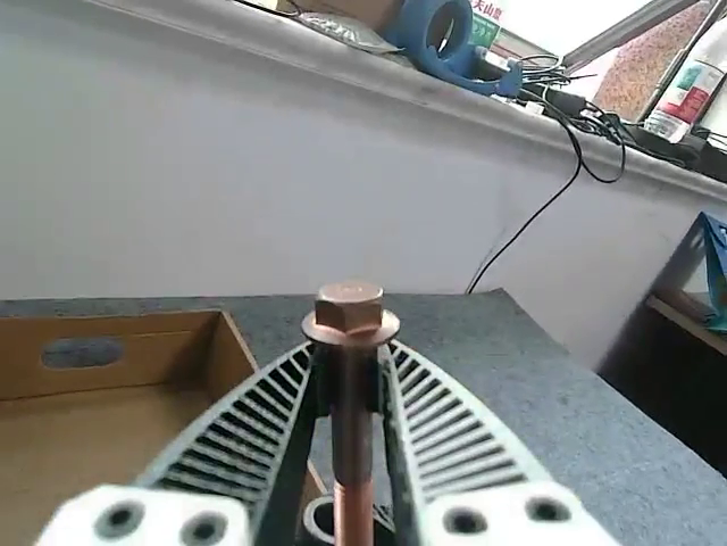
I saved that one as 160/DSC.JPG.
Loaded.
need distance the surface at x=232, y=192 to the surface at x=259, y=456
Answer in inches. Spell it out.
sixteen inches

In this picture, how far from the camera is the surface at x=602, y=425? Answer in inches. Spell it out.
twenty-two inches

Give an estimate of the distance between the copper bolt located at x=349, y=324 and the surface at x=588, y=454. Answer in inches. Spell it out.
nineteen inches

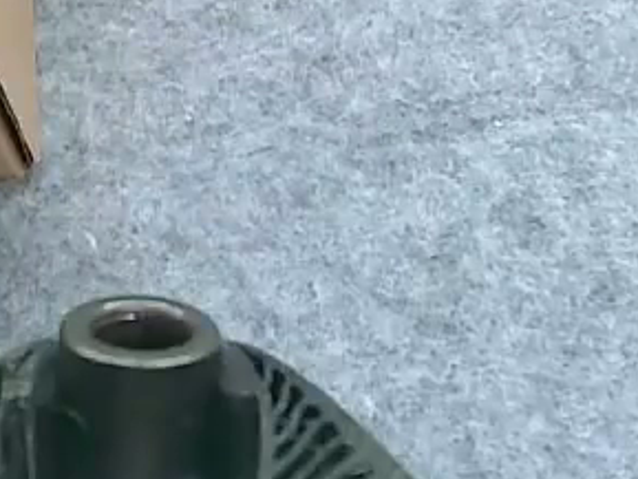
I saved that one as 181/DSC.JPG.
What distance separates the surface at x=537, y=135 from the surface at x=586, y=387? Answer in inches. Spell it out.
two inches

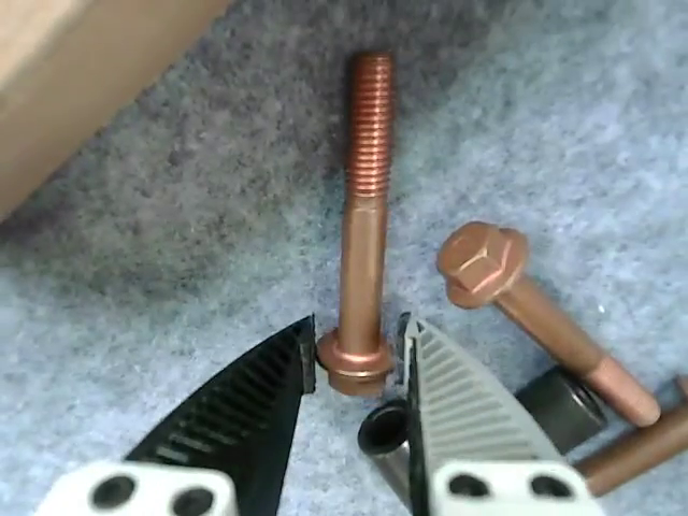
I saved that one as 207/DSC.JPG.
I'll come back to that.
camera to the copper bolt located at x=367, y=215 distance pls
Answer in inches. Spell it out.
four inches

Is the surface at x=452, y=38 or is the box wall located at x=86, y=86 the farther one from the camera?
the surface at x=452, y=38

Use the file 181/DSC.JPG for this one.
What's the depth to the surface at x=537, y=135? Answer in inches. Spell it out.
eight inches

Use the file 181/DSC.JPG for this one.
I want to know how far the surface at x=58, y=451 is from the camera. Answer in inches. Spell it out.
four inches

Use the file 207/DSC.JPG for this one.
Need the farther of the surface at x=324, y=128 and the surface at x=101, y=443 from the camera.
the surface at x=101, y=443

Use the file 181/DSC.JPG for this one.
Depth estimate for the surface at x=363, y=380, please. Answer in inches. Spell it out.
seven inches

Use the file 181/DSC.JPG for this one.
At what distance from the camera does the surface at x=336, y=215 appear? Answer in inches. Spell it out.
eight inches

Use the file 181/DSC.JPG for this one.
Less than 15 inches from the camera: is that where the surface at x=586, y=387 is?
yes

